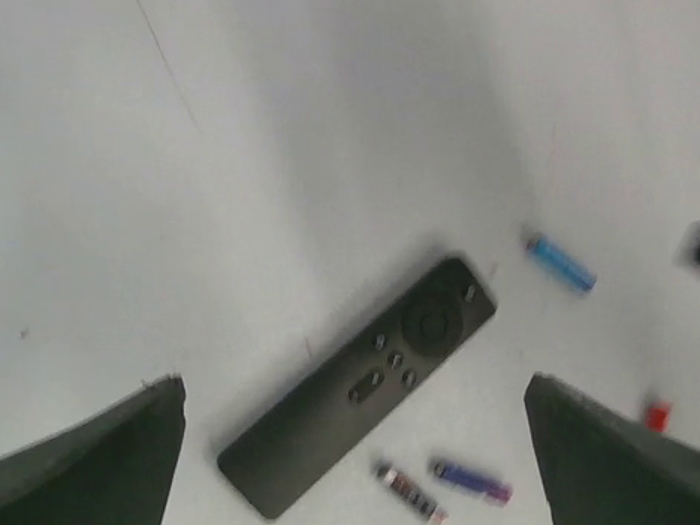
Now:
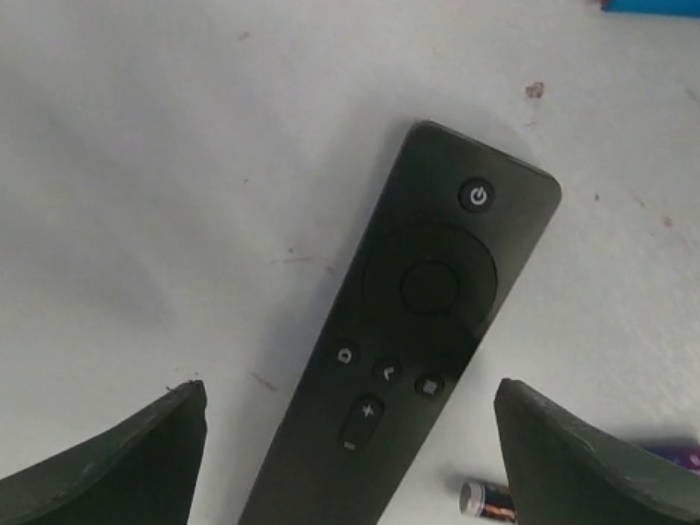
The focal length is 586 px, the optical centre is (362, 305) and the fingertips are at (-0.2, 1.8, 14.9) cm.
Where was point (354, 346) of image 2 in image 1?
[386, 337]
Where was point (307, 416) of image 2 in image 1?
[348, 363]
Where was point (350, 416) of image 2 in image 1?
[365, 377]
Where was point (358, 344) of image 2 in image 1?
[388, 338]
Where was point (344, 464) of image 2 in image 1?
[344, 409]
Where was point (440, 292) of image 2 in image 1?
[437, 331]
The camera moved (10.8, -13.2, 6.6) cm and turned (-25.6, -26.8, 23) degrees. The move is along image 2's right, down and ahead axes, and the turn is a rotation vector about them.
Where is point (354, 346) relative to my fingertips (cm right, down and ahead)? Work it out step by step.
Same point in image 1: (386, 337)
Lens distortion: small
Corrected for the turn = (386, 337) rotated by (25.6, 26.8, -23) degrees = (654, -33)
Shift in y = -33 - 346 = -379 px
Pixels from centre = -33 - 305 = -338 px
Depth = (focal length * move down - pixels from centre * move ahead) / shift = (586 * (-13.2) - (-338) * 6.6) / (-379) = (-7735.2 - (-2230.8)) / (-379) = -5504.4 / (-379) = 14.5 cm
Right of the camera = (x - centre x) * depth / focal length = (354 - 362) * 14.5 / 586 = -0.2 cm
Down from the camera = (y - centre y) * depth / focal length = (346 - 305) * 14.5 / 586 = 1.0 cm
Offset = (right, down, depth) - fingertips = (-0.2, 1.0, 14.5) - (-0.2, 1.8, 14.9) = (0.0, -0.8, -0.4) cm
Would closing now pinch that exact spot? yes
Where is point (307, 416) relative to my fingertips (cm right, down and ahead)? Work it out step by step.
Same point in image 1: (348, 363)
Lens distortion: small
Corrected for the turn = (348, 363) rotated by (25.6, 26.8, -23) degrees = (615, 23)
Shift in y = 23 - 416 = -393 px
Pixels from centre = 23 - 305 = -282 px
Depth = (focal length * move down - pixels from centre * move ahead) / shift = (586 * (-13.2) - (-282) * 6.6) / (-393) = (-7735.2 - (-1861.2)) / (-393) = -5874 / (-393) = 14.9 cm
Right of the camera = (x - centre x) * depth / focal length = (307 - 362) * 14.9 / 586 = -1.4 cm
Down from the camera = (y - centre y) * depth / focal length = (416 - 305) * 14.9 / 586 = 2.8 cm
Offset = (right, down, depth) - fingertips = (-1.4, 2.8, 14.9) - (-0.2, 1.8, 14.9) = (-1.2, 1.0, 0.0) cm
Would closing now pinch that exact spot? yes
